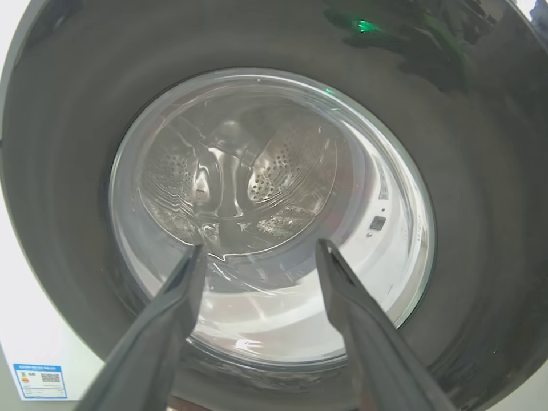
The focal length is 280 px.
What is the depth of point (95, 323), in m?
0.311
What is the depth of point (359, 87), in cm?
17.0
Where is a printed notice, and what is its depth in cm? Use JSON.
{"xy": [39, 377], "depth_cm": 39.9}
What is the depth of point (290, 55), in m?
0.174
